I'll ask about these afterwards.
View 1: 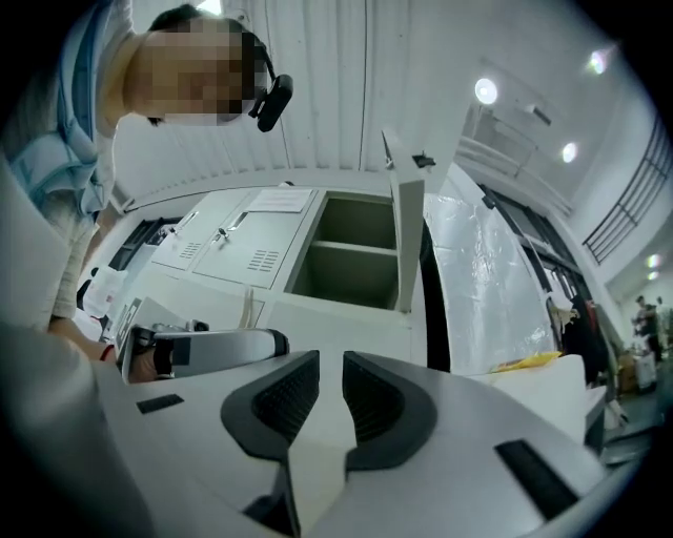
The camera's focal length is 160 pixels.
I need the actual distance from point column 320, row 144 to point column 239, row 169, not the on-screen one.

101.6 cm

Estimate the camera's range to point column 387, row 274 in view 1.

49.1 cm

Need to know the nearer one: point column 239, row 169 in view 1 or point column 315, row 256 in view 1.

point column 315, row 256 in view 1

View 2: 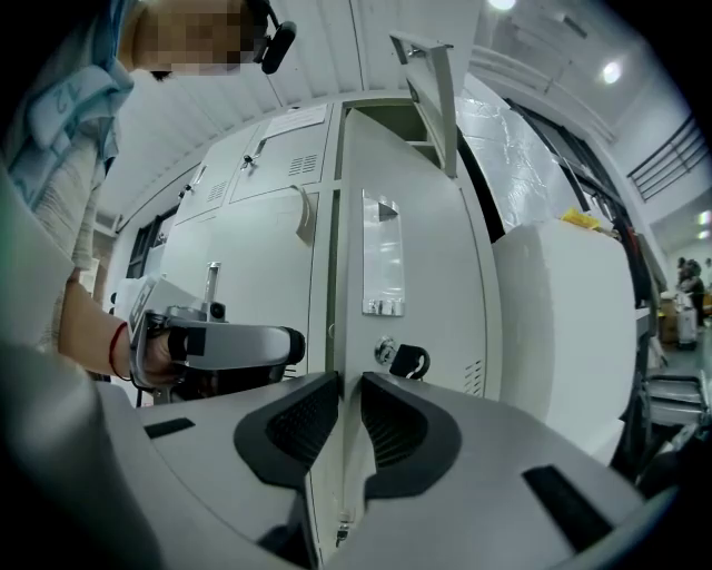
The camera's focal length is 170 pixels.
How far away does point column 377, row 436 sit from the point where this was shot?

8.1 cm

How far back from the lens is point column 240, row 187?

35.6 cm

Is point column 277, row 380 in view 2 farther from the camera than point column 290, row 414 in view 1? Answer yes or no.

yes

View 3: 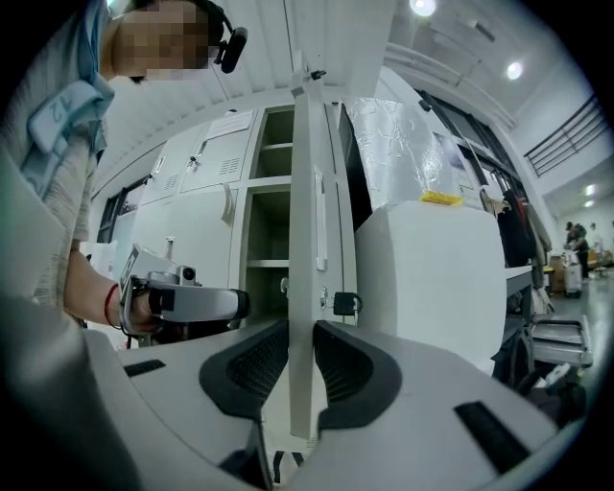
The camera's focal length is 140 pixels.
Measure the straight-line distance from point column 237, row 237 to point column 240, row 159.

27.8 cm

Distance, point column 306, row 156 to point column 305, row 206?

5.3 cm

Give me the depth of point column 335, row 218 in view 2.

29.4 cm

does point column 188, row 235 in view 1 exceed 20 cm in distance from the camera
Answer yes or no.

yes

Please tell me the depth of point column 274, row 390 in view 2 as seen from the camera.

7.4 cm

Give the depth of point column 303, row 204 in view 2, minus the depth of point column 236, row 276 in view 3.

-5.6 cm

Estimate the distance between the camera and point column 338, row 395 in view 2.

10.3 cm

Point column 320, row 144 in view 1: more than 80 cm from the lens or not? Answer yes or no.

yes

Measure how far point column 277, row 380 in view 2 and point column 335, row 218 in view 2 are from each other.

27.2 cm

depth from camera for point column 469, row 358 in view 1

23.5 cm

